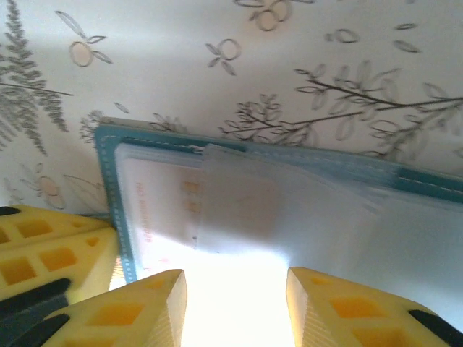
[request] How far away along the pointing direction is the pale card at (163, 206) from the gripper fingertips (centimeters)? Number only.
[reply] 1.7
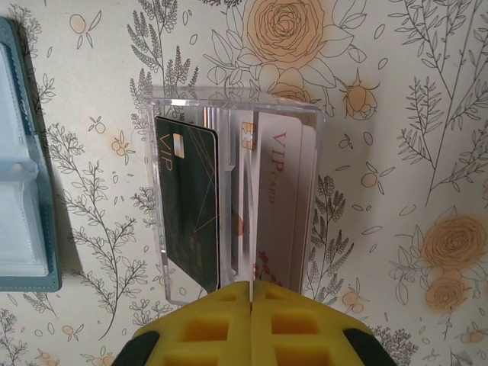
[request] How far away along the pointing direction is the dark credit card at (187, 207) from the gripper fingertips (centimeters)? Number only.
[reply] 5.7
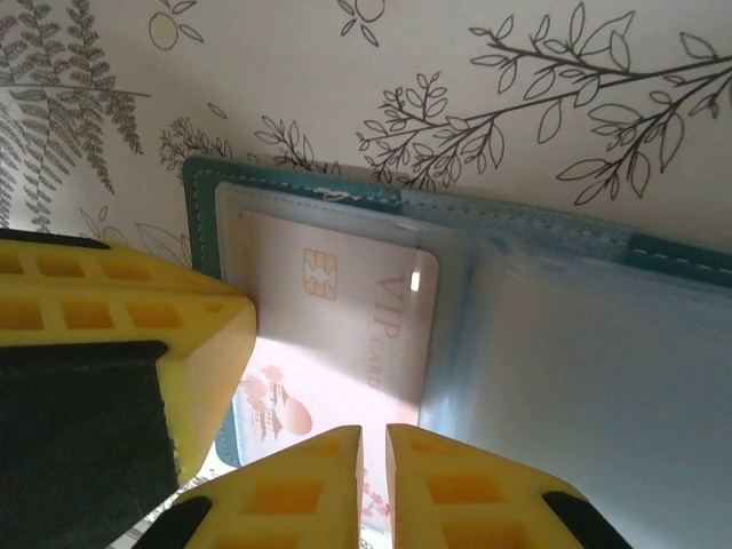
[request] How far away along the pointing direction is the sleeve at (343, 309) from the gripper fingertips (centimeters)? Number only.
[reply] 2.1
